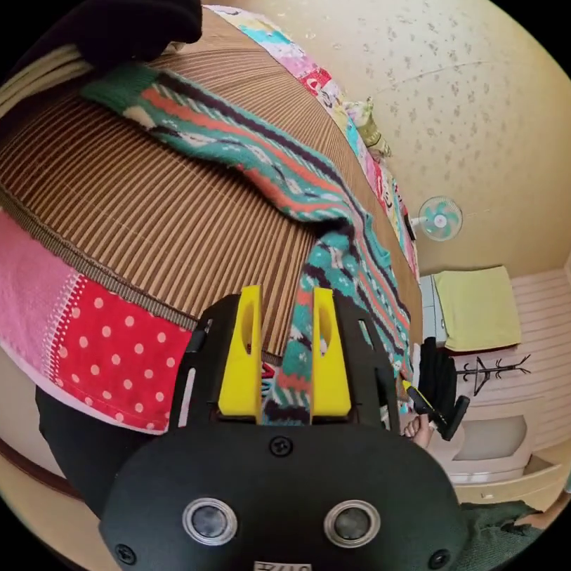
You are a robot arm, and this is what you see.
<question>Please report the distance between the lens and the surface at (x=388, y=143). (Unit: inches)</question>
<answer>About 49 in</answer>
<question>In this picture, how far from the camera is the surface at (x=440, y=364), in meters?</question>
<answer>About 0.88 m</answer>
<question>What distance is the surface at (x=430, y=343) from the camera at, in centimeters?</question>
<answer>About 101 cm</answer>
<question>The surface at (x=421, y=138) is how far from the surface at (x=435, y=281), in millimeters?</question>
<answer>About 1737 mm</answer>
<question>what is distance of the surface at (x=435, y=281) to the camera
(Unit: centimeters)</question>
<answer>About 211 cm</answer>
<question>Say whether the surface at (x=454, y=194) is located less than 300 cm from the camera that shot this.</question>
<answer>Yes</answer>
